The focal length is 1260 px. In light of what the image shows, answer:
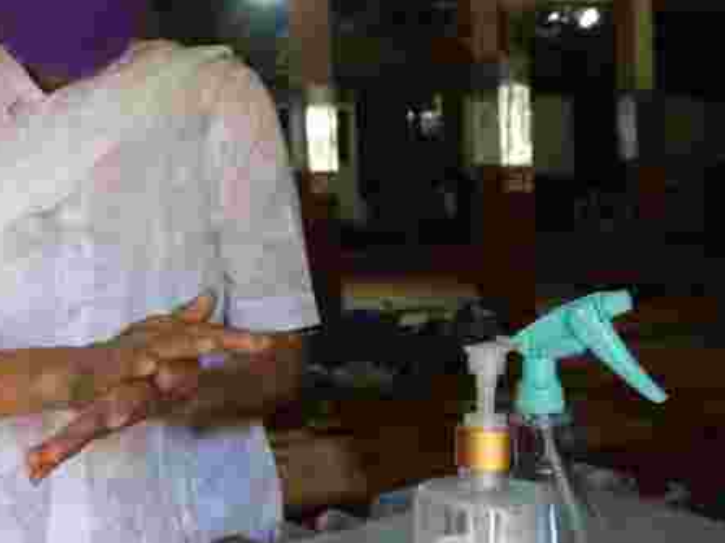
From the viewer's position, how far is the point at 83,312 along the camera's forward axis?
1.10 metres

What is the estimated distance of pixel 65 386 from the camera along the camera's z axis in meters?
1.00

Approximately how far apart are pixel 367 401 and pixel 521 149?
2503mm

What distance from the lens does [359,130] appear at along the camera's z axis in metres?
18.4

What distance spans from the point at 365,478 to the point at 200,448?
3.91 metres

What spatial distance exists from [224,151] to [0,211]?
21 cm

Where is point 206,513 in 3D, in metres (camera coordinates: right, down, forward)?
(-0.15, 0.23, 1.18)

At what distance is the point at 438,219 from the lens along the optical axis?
1723cm

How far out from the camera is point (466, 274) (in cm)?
1284

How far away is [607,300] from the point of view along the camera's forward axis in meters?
0.90

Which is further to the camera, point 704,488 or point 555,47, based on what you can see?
point 555,47

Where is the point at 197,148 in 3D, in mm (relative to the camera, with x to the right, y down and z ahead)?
(-152, -113, 1147)

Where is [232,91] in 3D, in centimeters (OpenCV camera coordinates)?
(-12, -17, 116)

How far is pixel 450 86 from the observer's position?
18.3m

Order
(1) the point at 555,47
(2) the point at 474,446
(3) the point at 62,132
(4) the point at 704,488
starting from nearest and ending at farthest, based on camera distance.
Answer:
(2) the point at 474,446 → (3) the point at 62,132 → (4) the point at 704,488 → (1) the point at 555,47

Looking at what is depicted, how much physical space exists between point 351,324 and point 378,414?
1.38 metres

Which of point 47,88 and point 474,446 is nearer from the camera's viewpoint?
point 474,446

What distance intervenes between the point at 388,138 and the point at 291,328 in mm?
17509

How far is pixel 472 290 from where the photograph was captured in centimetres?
1119

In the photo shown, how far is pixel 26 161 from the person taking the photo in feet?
3.49

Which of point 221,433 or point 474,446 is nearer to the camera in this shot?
point 474,446

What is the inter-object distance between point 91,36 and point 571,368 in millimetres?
6371

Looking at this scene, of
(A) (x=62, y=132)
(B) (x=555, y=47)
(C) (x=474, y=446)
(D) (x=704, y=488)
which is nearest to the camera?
(C) (x=474, y=446)
